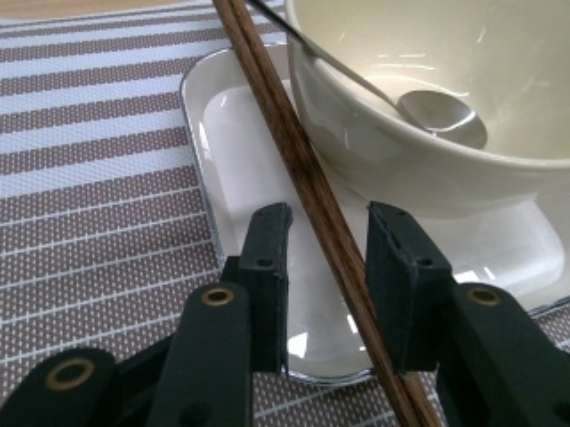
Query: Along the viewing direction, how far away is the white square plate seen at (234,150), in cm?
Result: I'd estimate 17.1 centimetres.
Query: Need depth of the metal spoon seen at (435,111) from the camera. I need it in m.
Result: Looks like 0.171 metres.
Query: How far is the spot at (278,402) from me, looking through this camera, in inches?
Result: 4.9 inches, roughly.
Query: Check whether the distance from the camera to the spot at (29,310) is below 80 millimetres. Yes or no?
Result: no
